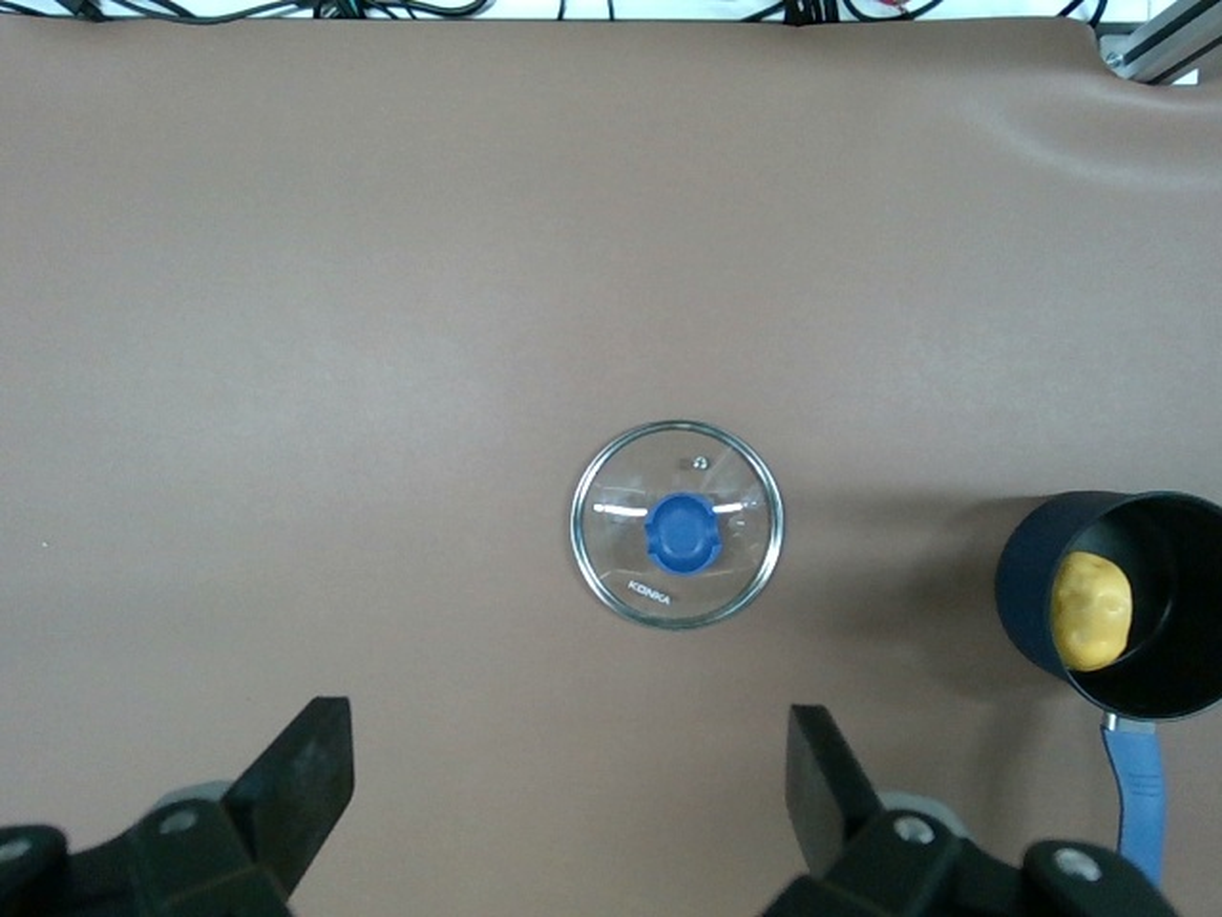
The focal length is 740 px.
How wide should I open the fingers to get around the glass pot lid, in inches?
6.8
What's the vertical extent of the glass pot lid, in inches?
2.2
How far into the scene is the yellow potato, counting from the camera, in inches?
22.4
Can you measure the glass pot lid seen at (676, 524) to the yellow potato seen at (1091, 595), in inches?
12.9
